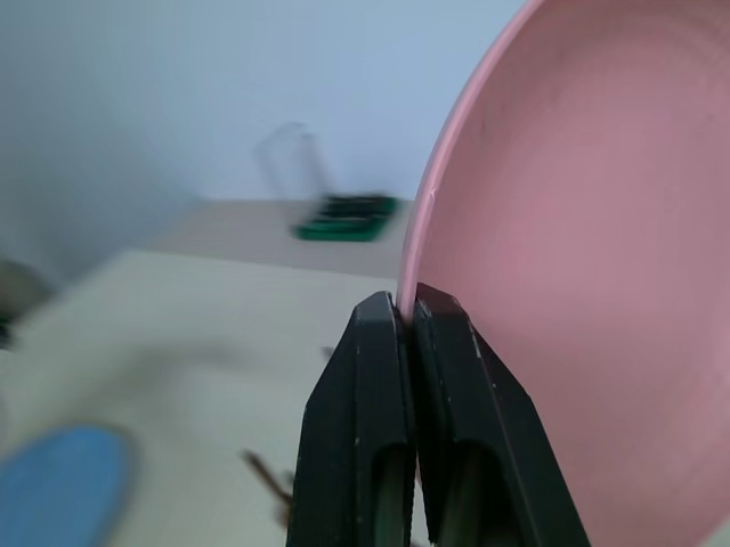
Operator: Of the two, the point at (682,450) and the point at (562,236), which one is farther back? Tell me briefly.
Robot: The point at (682,450), by depth.
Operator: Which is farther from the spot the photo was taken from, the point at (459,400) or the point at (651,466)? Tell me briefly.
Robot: The point at (651,466), I'd say.
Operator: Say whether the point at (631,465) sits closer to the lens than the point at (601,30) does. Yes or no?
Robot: no
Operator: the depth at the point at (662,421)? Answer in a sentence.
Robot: The point at (662,421) sits about 149 millimetres away.
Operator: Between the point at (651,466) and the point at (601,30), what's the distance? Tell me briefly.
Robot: Straight line: 134 millimetres.
